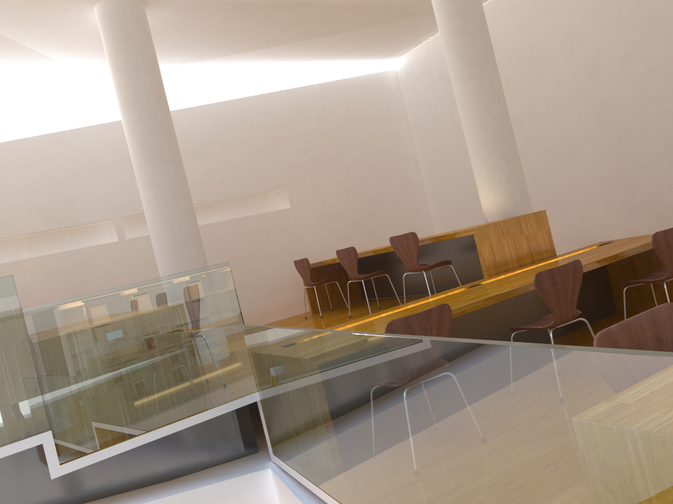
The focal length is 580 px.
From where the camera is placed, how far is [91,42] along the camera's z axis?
18.9ft

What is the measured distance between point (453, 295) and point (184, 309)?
1663mm

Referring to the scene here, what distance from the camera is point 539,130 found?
674 centimetres

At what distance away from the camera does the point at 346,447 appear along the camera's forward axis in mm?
2288

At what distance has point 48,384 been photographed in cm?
281

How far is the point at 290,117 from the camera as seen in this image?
25.6ft

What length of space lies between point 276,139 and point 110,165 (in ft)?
6.96

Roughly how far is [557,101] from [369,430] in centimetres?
548

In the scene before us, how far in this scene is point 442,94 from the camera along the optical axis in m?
7.99

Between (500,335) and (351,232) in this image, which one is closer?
(500,335)

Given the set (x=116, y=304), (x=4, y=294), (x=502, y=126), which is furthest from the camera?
(x=502, y=126)

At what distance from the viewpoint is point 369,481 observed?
2157mm

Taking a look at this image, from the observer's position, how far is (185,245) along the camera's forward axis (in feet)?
16.6

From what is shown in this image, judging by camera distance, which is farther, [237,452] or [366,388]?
[237,452]

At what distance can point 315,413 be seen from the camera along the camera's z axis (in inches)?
99.7

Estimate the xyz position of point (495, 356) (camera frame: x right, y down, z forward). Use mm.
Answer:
(361, 236, 1319)

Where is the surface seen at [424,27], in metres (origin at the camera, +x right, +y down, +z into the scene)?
(1.12, -2.87, 7.42)

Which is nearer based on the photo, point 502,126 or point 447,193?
point 502,126

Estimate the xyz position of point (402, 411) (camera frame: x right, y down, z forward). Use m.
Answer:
(0.20, 0.49, 1.79)

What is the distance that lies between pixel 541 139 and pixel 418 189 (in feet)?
7.52

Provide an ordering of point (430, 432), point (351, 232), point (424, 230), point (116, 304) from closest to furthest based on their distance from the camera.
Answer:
point (430, 432)
point (116, 304)
point (351, 232)
point (424, 230)

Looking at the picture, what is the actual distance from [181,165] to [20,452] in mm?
2895

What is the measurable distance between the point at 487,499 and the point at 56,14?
5359 millimetres
